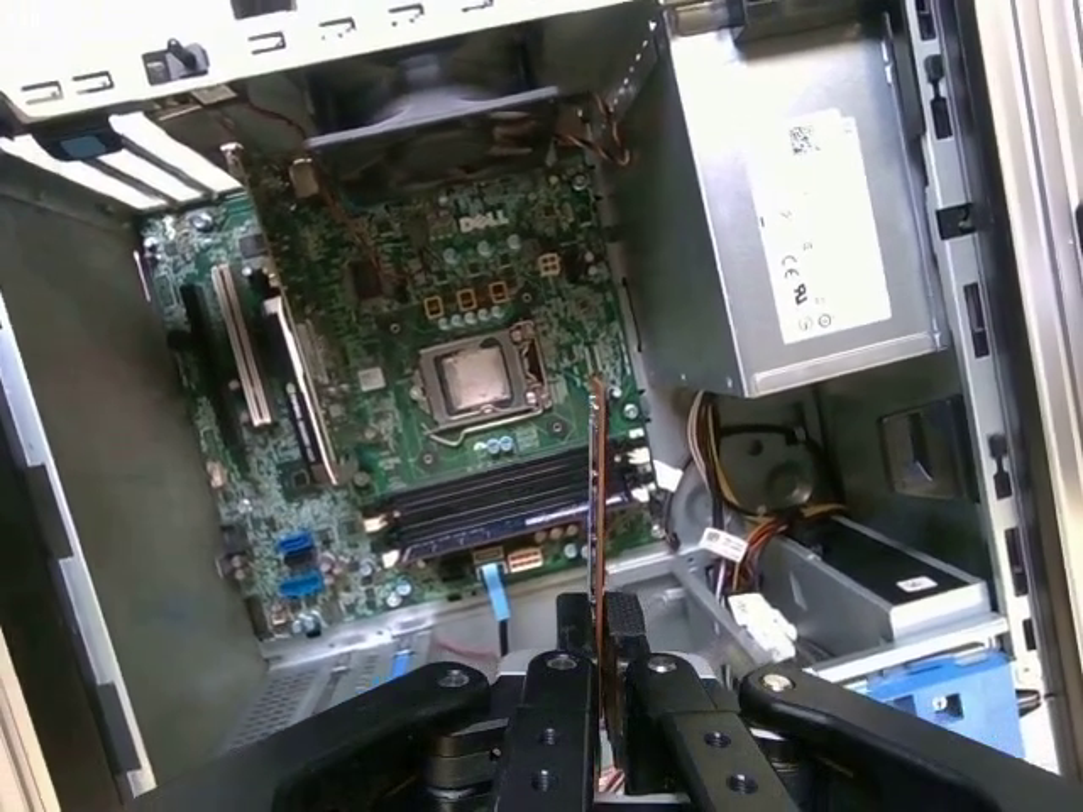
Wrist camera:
Operator: Grasp planning: width of the processor socket?
[A] 109 millimetres
[B] 67 millimetres
[C] 179 millimetres
Robot: [B] 67 millimetres
Operator: Tell me the distance from the viewpoint to the motherboard.
[A] 232 millimetres
[B] 372 millimetres
Robot: [B] 372 millimetres
Operator: How far would I have to move to get from the motherboard near column 390, row 362 to the processor socket near column 479, row 379 in a straight line?
[A] 51 millimetres
[B] 25 millimetres
Robot: [A] 51 millimetres
Operator: The processor socket is how far from the camera?
[A] 792 millimetres
[B] 1690 millimetres
[C] 371 millimetres
Robot: [C] 371 millimetres
